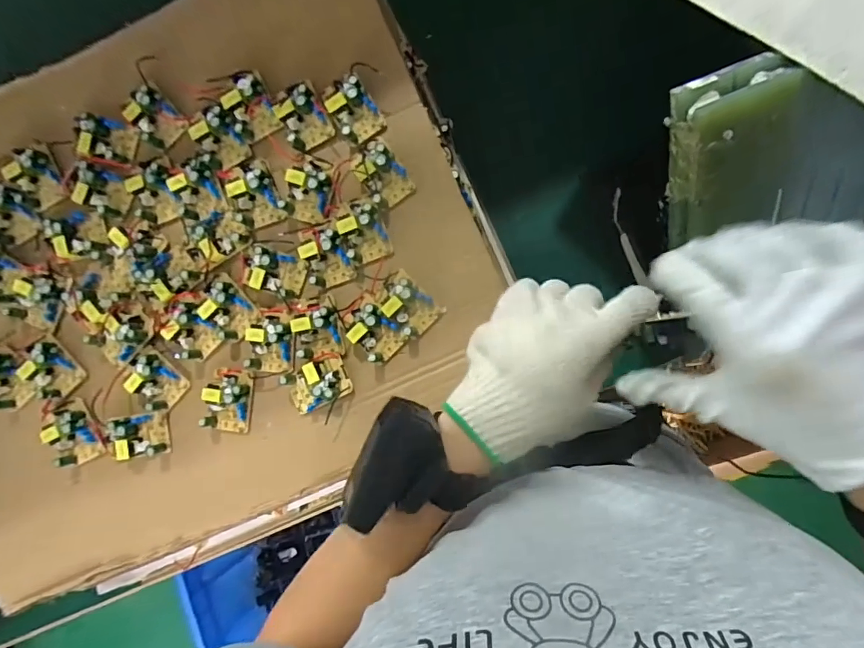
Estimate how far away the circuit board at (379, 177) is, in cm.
36.9
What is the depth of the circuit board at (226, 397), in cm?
38.1
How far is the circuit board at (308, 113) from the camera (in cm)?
37.1
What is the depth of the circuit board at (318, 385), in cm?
37.7
